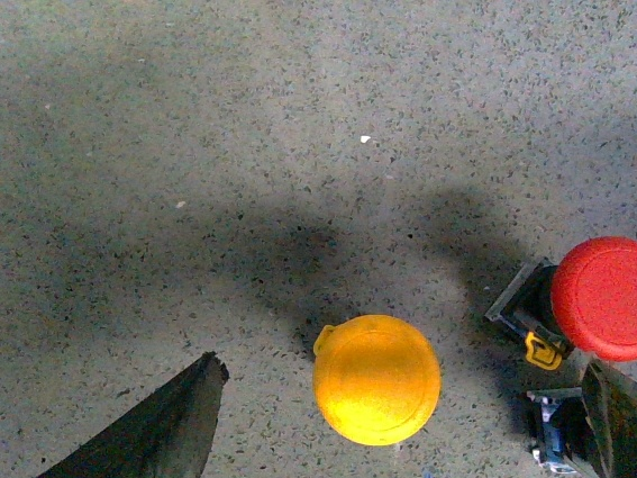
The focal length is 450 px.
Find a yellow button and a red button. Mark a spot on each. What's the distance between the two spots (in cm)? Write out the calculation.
Yellow button: pixel (378, 379), depth ≈ 13.2 cm
Red button: pixel (615, 291), depth ≈ 13.5 cm
Gap across the image ≈ 7.6 cm
Depth gap = 13.5 - 13.2 = 0.3 cm
Straight-line distance = sqrt(gap across the image^2 + depth gap^2) = sqrt(7.6^2 + 0.3^2) = 7.6 cm
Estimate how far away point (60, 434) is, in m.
0.20
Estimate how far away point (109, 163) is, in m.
0.23
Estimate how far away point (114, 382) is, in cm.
20.7
